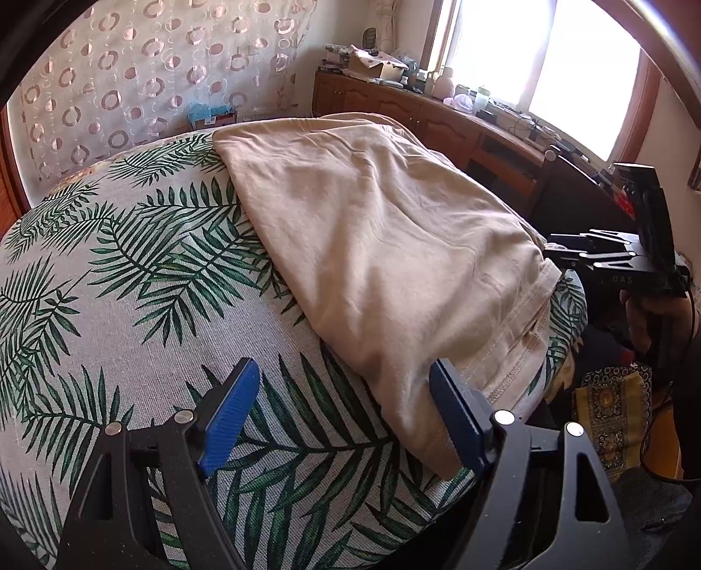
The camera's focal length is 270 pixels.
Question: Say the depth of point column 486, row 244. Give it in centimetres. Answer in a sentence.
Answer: Point column 486, row 244 has a depth from the camera of 17.2 centimetres.

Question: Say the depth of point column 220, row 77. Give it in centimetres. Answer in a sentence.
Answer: Point column 220, row 77 has a depth from the camera of 127.8 centimetres.

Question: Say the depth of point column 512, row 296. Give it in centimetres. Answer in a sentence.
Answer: Point column 512, row 296 has a depth from the camera of 14.8 centimetres.

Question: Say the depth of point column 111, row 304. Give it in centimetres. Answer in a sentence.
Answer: Point column 111, row 304 has a depth from the camera of 12.5 centimetres.

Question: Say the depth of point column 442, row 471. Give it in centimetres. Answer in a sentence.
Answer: Point column 442, row 471 has a depth from the camera of 9.4 centimetres.

